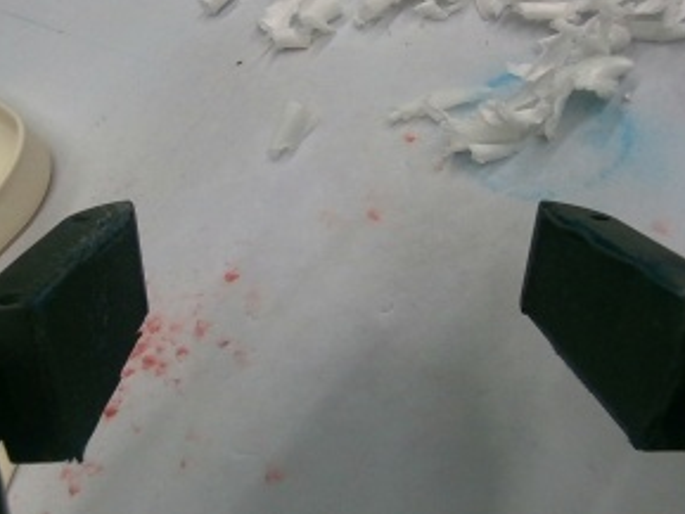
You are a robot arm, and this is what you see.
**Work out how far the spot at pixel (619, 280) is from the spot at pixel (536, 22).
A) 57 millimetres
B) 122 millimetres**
B

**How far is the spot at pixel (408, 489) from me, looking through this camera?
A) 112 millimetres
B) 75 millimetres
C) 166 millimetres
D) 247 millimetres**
A

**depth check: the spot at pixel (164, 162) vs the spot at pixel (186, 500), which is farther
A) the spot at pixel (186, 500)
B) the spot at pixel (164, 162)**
B

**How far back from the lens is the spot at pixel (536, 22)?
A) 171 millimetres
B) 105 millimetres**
A

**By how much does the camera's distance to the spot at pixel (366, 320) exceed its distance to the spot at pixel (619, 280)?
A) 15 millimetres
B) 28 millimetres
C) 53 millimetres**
C

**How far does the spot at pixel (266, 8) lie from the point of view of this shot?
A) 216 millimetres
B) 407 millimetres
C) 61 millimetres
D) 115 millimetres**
A

